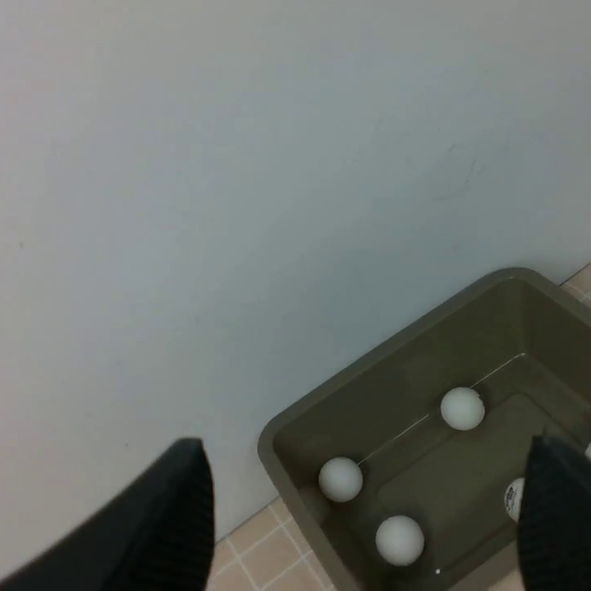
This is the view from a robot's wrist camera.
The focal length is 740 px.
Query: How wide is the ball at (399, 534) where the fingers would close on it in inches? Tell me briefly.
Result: The breadth of the ball at (399, 534) is about 1.5 in.
